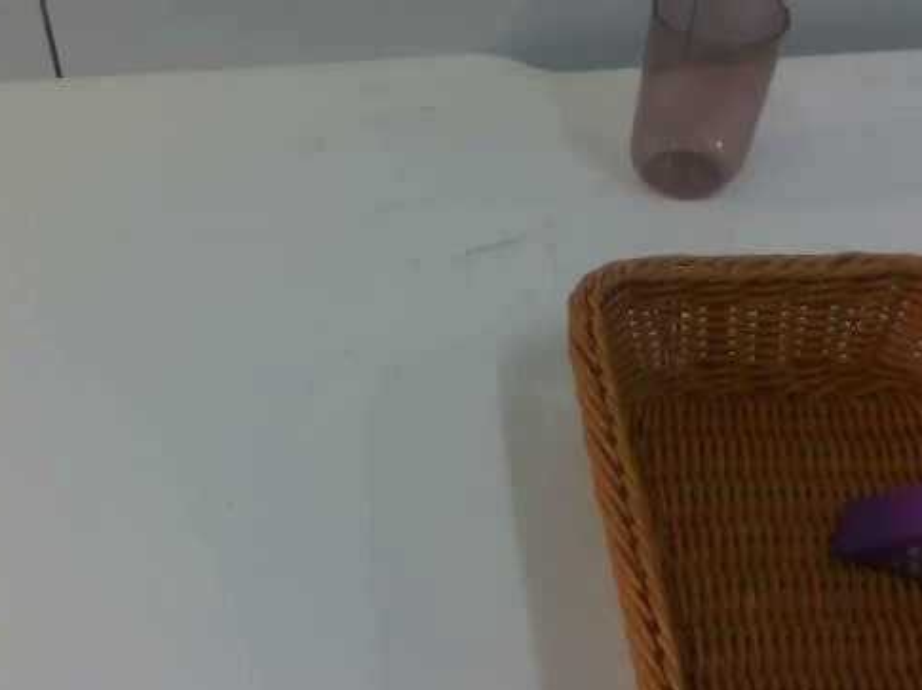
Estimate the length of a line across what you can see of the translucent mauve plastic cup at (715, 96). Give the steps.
Actual size: about 6.5 cm
Opposite edges: (642, 83), (763, 105)
Size in pixels = sqrt((763 - 642)^2 + (105 - 83)^2) = 123 px
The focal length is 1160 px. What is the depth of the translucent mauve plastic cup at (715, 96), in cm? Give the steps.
Distance from the camera = focal length * actual size / size in pixels = 1160 * 6.5 / 123 = 61.3 cm
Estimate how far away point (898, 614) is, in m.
0.477
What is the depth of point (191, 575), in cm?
49.4
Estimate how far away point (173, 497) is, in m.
0.523
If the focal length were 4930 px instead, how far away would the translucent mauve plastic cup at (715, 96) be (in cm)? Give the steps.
Distance from the camera = focal length * actual size / size in pixels = 4930 * 6.5 / 123 = 260.5 cm
